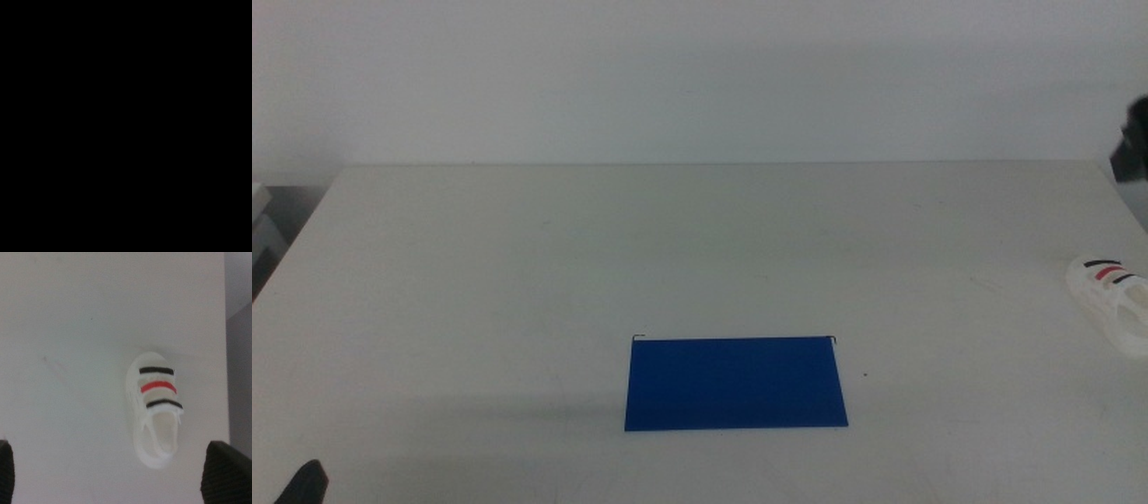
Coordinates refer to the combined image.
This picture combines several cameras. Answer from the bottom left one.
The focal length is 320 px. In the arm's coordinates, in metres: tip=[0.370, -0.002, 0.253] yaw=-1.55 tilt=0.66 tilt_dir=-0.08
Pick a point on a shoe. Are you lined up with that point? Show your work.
Shoe: at (155, 409)
Spot straight below the gripper: (82, 472)
Gap right in the picture ~ 0.083 m
Gap up in the picture ~ 0.070 m
Picture right, in the arm's axes = (cos(yaw), sin(yaw)) = (cos(-1.55), sin(-1.55)) = (0.021, -1.000)
Picture up, in the arm's axes = (-sin(yaw), cos(yaw)) = (1.000, 0.021)
Move = gap right * picture right + gap up * picture up = 0.083 * (0.021, -1.000) + 0.070 * (1.000, 0.021) = (0.072, -0.082) m
Goal = tip + move = (0.370, -0.002) + (0.072, -0.082) = (0.442, -0.084) m
Length of the move = sqrt(0.072**2 + (-0.082)**2) = 0.109 m
Lined up (within 0.02 m)? 0.109 >= 0.02, so no
